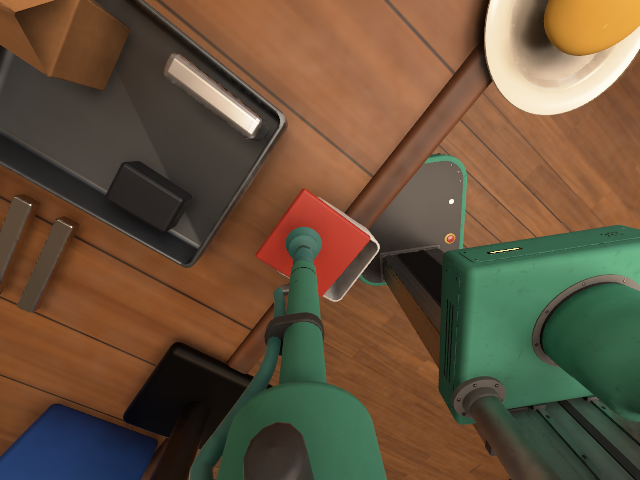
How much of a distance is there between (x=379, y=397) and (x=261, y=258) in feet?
6.329

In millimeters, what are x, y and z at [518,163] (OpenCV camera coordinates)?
(1002, -386, 1278)

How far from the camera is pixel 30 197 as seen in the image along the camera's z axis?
296 mm

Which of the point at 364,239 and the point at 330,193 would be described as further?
the point at 330,193

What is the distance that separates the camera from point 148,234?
288 mm

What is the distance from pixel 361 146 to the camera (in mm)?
302

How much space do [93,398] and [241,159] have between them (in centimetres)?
45.8

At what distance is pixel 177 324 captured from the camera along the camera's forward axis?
37.0 centimetres

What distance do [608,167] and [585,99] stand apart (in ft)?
5.242

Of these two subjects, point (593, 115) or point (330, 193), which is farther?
point (593, 115)

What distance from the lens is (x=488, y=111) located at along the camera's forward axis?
1185 millimetres

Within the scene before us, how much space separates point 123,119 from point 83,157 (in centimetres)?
6.5

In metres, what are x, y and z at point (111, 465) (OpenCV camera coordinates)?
(-0.318, 0.344, 0.386)

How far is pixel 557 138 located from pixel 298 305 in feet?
5.621

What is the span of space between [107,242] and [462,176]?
1.124 metres

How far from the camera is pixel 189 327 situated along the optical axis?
373 mm

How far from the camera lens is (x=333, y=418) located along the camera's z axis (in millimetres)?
62

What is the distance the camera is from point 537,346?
0.400m

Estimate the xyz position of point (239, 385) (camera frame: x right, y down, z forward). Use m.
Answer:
(-0.123, 0.222, 0.387)

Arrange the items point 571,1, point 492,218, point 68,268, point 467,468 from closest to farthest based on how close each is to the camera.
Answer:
point 571,1 < point 68,268 < point 492,218 < point 467,468

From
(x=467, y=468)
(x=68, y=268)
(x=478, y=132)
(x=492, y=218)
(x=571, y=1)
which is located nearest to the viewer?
(x=571, y=1)

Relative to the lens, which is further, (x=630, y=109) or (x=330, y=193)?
(x=630, y=109)

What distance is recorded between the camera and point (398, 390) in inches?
69.79
